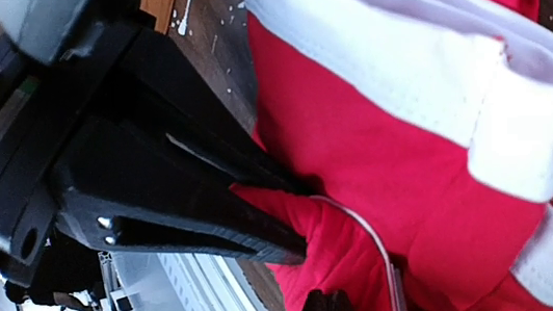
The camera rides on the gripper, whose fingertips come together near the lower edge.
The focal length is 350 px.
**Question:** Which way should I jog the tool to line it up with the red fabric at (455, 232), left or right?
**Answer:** Right.

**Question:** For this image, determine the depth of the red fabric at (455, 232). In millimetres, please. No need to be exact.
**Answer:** 68 mm.

